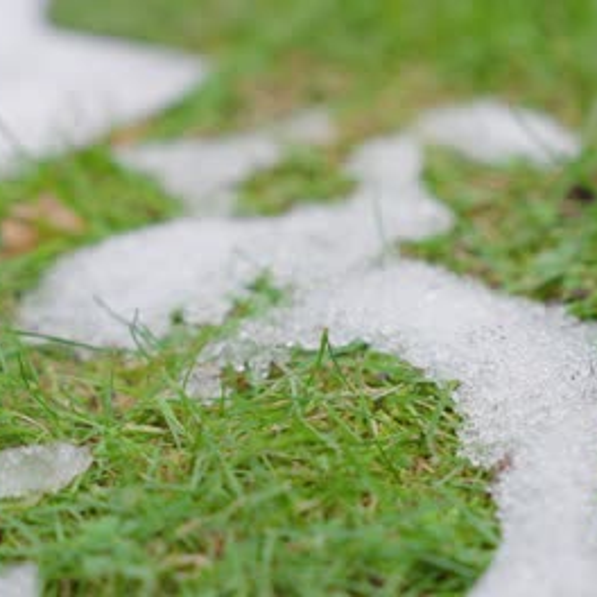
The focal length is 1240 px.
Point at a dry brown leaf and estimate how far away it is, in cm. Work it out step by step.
Location: (37, 225)
Endpoints: (1, 236), (75, 213)
Size in the image = √((75 − 1)² + (236 − 213)²) = 77 px
True size ≈ 5.0 cm
Distance = focal length × true size / size in the image = 1240 × 5.0 / 77 = 80.5 cm
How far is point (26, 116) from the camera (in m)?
0.908
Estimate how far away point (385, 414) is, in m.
0.640
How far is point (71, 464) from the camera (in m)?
0.620
